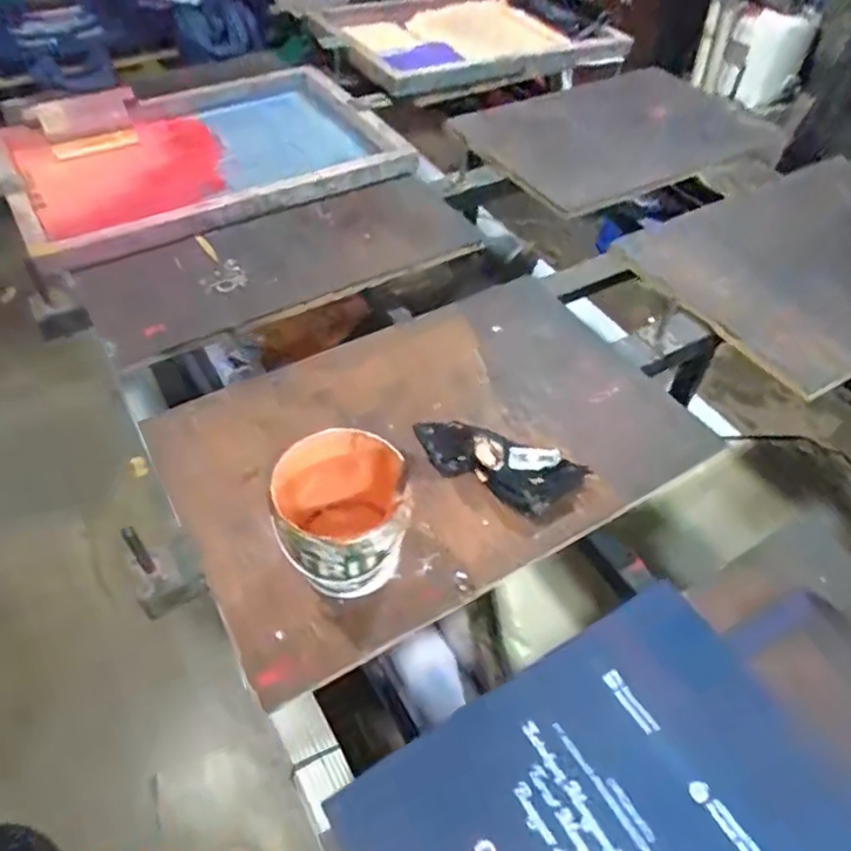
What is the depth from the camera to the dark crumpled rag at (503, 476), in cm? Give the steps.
Edges: (414, 424), (566, 498)
Real span across the line of sight ≈ 19.2 cm
Span in the image = √((566 - 414)² + (498 - 424)²) = 169 px
Focal length ≈ 660 px
Depth = focal length · real span / span in the image = 660 · 19.2 / 169 = 75.0 cm
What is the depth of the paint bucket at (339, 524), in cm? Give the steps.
Edges: (342, 428), (343, 599)
Real span across the line of sight ≈ 16.6 cm
Span in the image = √((343 - 342)² + (599 - 428)²) = 171 px
Depth = focal length · real span / span in the image = 660 · 16.6 / 171 = 64.1 cm
